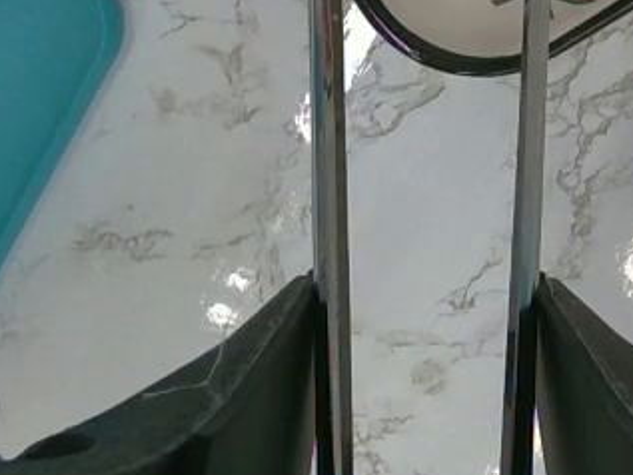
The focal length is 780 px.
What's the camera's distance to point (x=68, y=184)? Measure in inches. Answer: Approximately 11.9 inches.
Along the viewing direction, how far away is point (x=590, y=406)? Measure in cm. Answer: Estimated at 9.0 centimetres.
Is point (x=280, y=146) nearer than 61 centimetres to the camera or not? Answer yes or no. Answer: Yes
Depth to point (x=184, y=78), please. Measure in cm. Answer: It's about 27.9 centimetres away.
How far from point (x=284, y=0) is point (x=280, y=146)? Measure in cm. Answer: It's about 4.9 centimetres.
